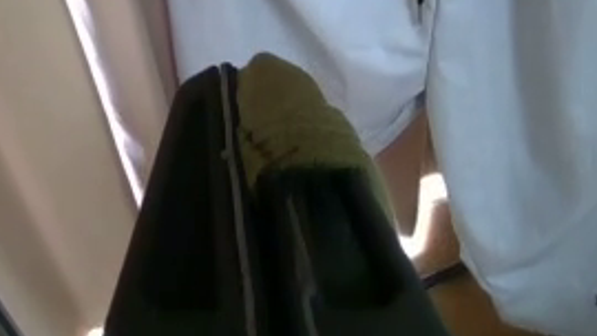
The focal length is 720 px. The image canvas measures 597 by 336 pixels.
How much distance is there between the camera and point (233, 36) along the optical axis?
67.4 centimetres

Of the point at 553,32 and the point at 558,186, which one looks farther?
the point at 558,186

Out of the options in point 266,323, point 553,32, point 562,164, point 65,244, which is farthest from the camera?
point 65,244

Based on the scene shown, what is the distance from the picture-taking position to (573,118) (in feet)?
1.976

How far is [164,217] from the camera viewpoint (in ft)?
0.309

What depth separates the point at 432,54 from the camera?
2.037ft

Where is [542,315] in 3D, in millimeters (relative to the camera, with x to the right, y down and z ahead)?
(272, 166, 891)

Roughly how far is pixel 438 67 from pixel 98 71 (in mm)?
319

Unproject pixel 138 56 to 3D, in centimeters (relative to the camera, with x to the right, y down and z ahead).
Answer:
(-15.7, -10.9, 67.6)

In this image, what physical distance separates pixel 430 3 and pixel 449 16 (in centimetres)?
2.0

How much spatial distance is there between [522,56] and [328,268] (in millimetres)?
541

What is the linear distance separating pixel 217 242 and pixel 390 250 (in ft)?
0.069

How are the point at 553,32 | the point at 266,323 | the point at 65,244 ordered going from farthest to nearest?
the point at 65,244, the point at 553,32, the point at 266,323

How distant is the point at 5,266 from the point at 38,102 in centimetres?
28.8

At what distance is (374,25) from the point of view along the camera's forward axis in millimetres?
617

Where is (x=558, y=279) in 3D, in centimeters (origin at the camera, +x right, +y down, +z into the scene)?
(27.0, 11.7, 83.1)

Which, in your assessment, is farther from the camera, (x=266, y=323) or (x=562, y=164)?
(x=562, y=164)

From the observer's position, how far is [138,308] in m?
0.083

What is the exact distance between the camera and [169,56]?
28.25 inches

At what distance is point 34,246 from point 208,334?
0.917 meters

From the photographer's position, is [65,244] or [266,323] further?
[65,244]

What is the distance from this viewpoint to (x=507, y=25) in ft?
1.911

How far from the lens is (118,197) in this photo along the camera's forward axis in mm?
852
